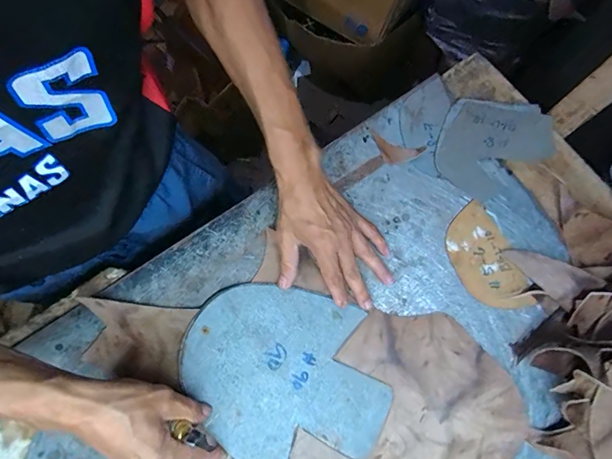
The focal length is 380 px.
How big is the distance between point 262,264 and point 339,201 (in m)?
0.119

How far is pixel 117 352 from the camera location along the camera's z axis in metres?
0.423

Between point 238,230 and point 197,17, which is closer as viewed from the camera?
point 197,17

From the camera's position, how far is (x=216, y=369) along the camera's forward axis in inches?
16.14

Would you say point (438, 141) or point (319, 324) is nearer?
point (319, 324)

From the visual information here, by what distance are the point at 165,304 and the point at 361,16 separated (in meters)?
1.124

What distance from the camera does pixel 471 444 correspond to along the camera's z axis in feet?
1.304

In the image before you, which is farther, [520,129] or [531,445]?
[520,129]

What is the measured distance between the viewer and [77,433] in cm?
31.5

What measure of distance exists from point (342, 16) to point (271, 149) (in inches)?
41.44

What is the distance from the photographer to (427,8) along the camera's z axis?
1.123 meters

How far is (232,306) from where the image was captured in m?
0.427

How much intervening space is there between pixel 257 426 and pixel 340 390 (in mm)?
96

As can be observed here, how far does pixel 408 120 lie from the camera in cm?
48.1

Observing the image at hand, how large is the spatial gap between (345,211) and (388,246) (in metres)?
0.079

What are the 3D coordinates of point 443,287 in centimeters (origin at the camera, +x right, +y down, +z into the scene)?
(16.1, 6.8, 43.9)

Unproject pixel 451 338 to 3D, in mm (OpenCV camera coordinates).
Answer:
(164, 123, 423)

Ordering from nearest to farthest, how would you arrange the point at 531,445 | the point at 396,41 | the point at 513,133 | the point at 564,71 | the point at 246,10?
the point at 246,10 < the point at 531,445 < the point at 513,133 < the point at 564,71 < the point at 396,41

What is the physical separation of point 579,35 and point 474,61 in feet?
2.182

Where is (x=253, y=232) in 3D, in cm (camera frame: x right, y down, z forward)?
(-6.3, 0.4, 45.3)

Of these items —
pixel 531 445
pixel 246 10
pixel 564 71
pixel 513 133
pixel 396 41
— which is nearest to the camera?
pixel 246 10

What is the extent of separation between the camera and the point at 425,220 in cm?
45.6

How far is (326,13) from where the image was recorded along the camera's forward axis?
4.124ft
